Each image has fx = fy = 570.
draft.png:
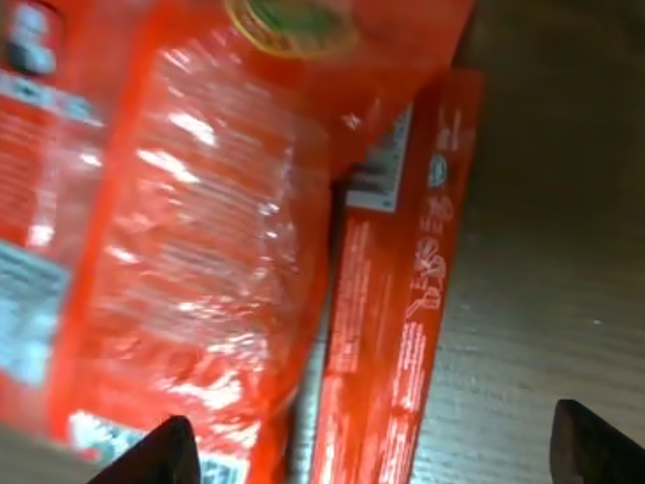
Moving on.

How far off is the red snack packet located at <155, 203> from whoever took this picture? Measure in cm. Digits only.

12.8

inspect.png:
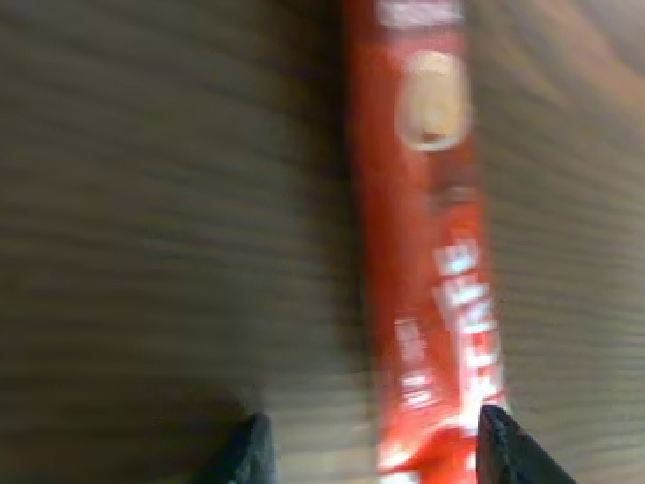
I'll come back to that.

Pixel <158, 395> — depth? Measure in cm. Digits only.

8.7

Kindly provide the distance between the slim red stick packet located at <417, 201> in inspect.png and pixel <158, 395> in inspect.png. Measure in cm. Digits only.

5.0

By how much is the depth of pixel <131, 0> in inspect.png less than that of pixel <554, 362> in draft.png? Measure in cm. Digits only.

7.2

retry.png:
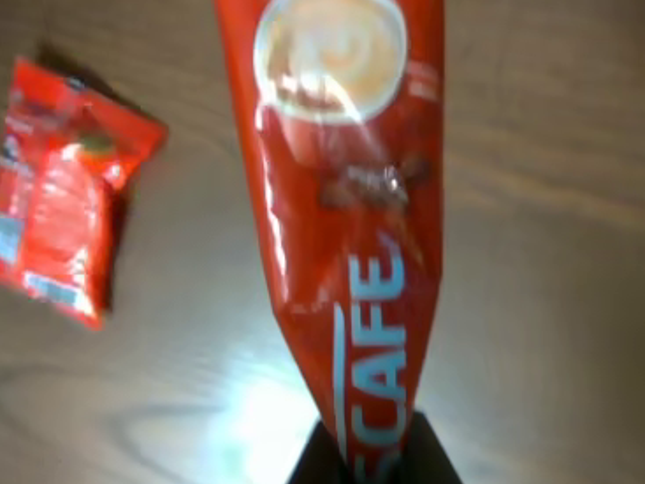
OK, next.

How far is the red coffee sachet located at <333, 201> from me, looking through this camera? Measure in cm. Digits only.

7.1

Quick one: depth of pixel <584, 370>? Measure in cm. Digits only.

37.3

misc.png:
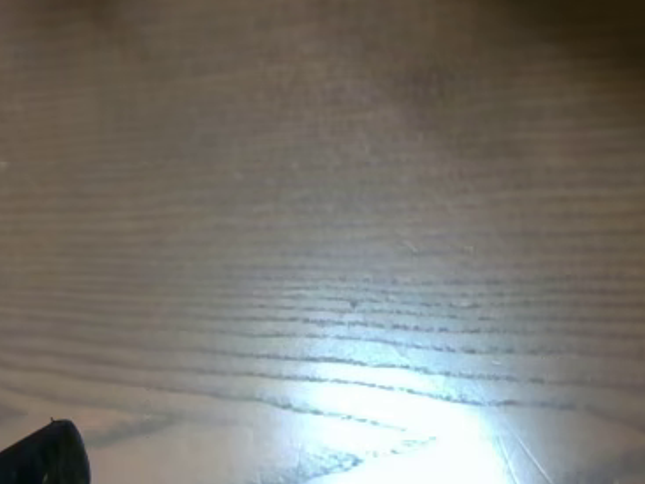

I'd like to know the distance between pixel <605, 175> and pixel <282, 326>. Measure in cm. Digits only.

12.9

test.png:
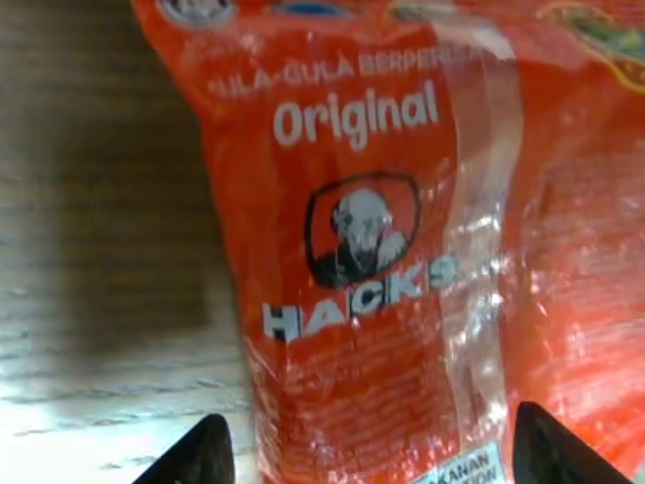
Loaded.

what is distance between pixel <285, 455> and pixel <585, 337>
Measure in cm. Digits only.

6.1

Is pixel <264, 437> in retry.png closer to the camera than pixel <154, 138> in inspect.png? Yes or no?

no

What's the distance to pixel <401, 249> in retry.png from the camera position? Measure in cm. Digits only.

7.1

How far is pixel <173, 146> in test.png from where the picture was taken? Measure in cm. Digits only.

11.4

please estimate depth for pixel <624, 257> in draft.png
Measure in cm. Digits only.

14.5

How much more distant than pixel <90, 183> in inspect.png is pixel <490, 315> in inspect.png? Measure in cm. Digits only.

5.5

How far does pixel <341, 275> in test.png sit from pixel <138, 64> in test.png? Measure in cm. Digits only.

5.9

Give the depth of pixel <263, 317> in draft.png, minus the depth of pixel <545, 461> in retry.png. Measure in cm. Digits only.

-25.3

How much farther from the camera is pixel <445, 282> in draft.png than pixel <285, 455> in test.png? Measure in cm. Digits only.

5.4

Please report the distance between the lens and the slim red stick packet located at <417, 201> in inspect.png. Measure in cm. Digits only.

9.3

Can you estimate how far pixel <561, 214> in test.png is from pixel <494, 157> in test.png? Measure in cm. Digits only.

2.0

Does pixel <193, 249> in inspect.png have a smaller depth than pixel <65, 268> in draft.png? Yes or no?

yes

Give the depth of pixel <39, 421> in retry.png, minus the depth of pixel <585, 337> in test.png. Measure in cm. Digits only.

35.6

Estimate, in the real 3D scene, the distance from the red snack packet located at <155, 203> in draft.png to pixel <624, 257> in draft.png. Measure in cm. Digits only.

11.8

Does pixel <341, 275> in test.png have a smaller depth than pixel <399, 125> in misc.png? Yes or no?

yes

